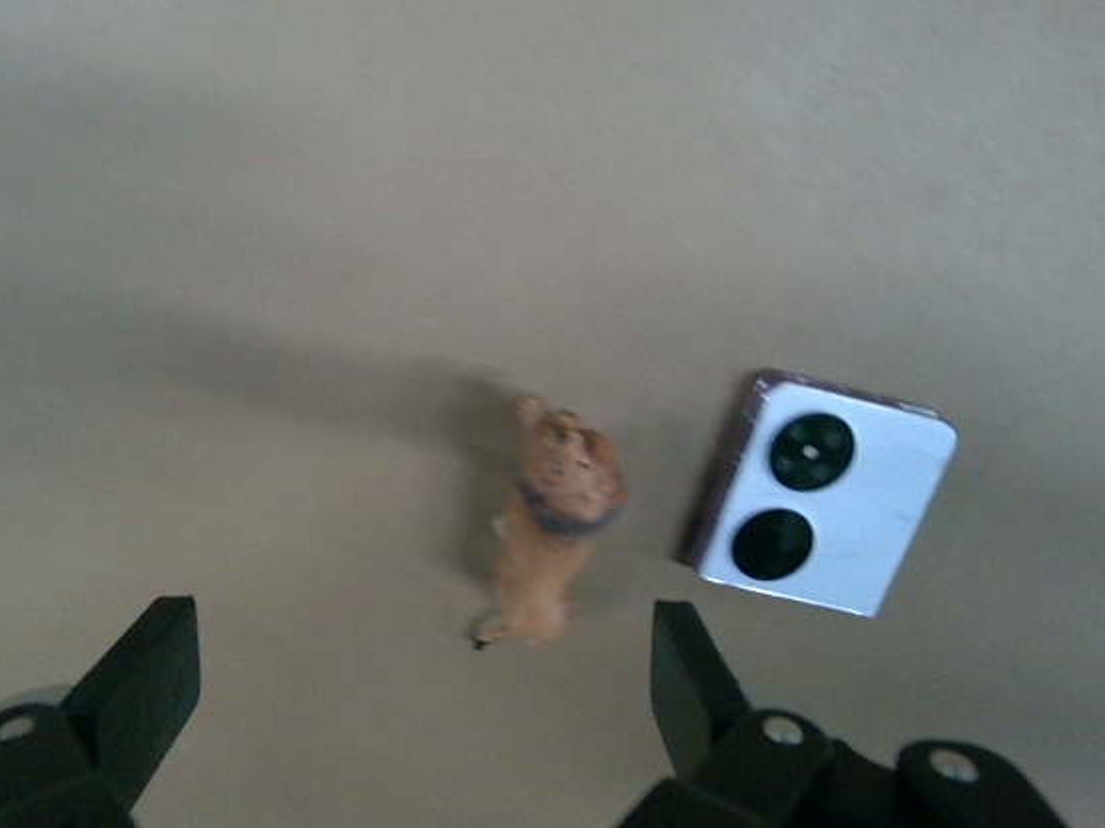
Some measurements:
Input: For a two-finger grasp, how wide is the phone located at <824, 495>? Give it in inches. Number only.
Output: 3.2
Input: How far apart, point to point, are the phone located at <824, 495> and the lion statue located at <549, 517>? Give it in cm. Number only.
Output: 12.0
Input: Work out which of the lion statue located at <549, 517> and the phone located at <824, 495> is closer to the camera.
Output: lion statue
